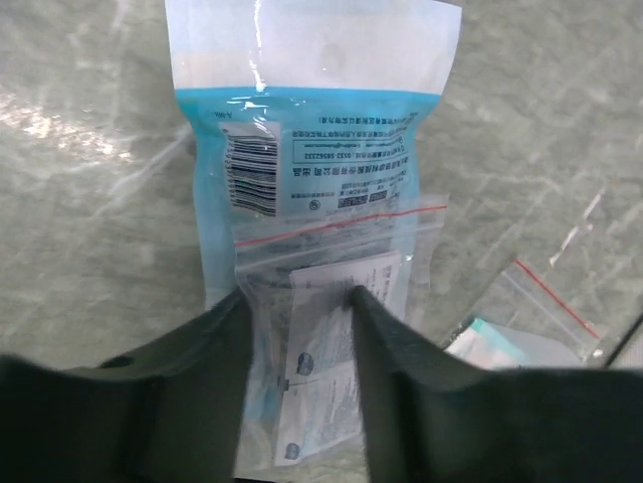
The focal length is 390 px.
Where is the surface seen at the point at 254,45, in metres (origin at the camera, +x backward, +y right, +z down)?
(-0.107, -0.018, -0.054)

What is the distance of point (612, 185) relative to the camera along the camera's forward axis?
19.2cm

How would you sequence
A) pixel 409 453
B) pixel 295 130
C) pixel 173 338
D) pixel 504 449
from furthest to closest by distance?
pixel 295 130, pixel 173 338, pixel 409 453, pixel 504 449

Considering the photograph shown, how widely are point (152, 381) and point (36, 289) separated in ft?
0.340

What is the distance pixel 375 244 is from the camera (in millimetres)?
147

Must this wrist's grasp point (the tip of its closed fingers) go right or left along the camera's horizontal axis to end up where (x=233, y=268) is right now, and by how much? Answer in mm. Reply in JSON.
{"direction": "left", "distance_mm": 23}

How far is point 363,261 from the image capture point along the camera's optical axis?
0.478 ft

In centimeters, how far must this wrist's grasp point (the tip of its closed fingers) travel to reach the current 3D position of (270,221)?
3.5

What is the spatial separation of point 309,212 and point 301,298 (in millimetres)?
32

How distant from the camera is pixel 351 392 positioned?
17.4 centimetres

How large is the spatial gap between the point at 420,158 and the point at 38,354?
0.163m

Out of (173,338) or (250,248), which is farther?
(250,248)

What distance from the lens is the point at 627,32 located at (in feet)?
0.527

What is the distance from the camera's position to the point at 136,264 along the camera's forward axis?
0.141 meters

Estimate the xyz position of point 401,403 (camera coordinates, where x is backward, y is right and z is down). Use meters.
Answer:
(-0.069, 0.014, 0.028)

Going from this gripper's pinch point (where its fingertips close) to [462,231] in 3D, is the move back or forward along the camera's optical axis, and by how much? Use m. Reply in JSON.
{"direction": "forward", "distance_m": 0.028}

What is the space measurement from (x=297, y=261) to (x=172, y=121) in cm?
6.1

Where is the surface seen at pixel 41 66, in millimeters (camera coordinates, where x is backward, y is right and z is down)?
(-112, -80, -51)

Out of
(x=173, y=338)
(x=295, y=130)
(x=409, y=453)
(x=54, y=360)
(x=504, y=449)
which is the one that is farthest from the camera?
(x=54, y=360)

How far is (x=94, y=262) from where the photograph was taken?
13.7 cm

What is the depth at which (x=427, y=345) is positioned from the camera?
0.290 ft

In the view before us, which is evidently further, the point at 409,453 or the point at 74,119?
the point at 74,119

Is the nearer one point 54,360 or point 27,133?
point 27,133

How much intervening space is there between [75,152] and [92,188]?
0.012 metres

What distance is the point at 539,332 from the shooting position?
0.216 meters

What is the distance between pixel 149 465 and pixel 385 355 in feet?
0.162

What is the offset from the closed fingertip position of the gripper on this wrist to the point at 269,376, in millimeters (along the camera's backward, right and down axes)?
(-8, -14, 35)
